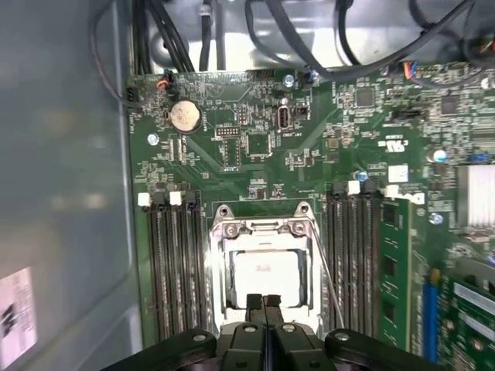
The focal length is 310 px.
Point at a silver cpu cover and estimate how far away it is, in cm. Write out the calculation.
Location: (264, 255)
Edge pixels: (212, 270), (320, 266)
Span in the image = √((320 − 212)² + (270 − 266)²) = 108 px
Physical span ≈ 7.6 cm
Depth = focal length × physical span ÷ span in the image = 310 × 7.6 ÷ 108 = 21.8 cm
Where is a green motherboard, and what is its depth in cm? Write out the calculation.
Location: (351, 169)
Edge pixels: (134, 211), (472, 211)
Span in the image = 472 − 134 = 338 px
Physical span ≈ 23.1 cm
Depth = focal length × physical span ÷ span in the image = 310 × 23.1 ÷ 338 = 21.2 cm
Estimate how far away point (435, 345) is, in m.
0.21
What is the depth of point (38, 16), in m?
0.12
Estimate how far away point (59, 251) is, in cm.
13.3
